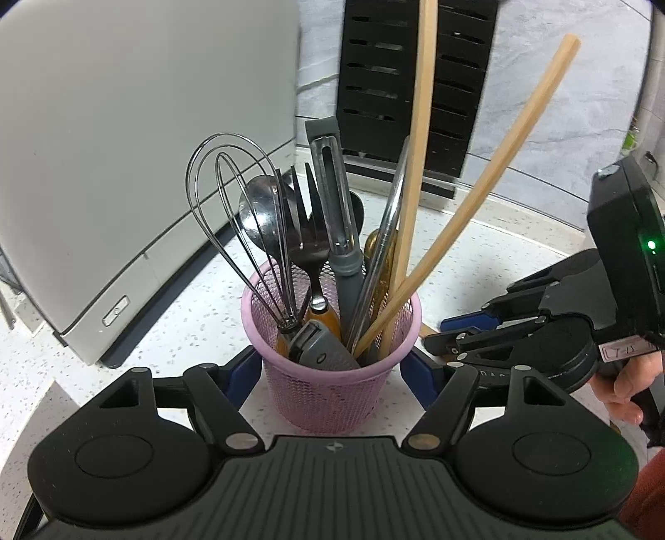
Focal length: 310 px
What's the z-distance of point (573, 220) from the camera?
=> 0.283 meters
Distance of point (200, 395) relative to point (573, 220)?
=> 0.401 meters
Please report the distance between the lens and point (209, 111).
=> 0.213 meters
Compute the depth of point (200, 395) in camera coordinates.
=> 0.077 meters
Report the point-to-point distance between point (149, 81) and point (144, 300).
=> 0.150 meters
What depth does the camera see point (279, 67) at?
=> 0.279 meters
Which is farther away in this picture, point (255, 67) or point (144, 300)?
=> point (255, 67)
